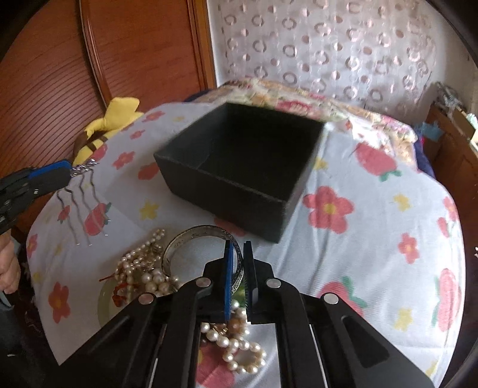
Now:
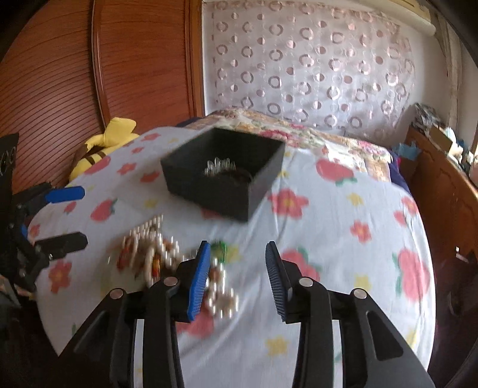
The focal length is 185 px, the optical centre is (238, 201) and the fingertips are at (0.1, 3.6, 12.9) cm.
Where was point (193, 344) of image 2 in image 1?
out of view
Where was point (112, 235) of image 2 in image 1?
[106, 257]
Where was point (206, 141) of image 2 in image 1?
[219, 121]
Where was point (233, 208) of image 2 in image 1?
[260, 224]
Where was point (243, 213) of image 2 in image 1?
[274, 233]
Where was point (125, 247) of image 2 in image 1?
[119, 279]
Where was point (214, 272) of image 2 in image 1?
[235, 321]
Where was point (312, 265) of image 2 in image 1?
[356, 300]
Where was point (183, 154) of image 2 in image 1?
[190, 142]
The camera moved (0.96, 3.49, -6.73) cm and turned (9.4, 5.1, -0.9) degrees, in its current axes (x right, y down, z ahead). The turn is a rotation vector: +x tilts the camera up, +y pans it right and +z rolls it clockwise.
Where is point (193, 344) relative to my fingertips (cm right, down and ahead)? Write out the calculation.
Same point in image 1: out of view, so can't triangulate
Depth by eye ≈ 11.5 cm
Right of the camera ≈ -3.7 cm
Down from the camera ≈ 11.9 cm
From the fingertips = (right, down, depth) - fingertips = (-3.7, 11.9, 11.5) - (0.1, 3.6, 12.9) = (-3.8, 8.3, -1.4) cm
Between the fingers? no
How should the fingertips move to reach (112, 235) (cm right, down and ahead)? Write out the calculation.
Same point in image 1: (106, 257)
Lens distortion: too large to triangulate
Depth by eye ≈ 19.7 cm
Right of the camera ≈ -16.4 cm
Down from the camera ≈ 4.4 cm
From the fingertips = (right, down, depth) - fingertips = (-16.4, 4.4, 19.7) - (0.1, 3.6, 12.9) = (-16.5, 0.8, 6.8) cm
Between the fingers? no
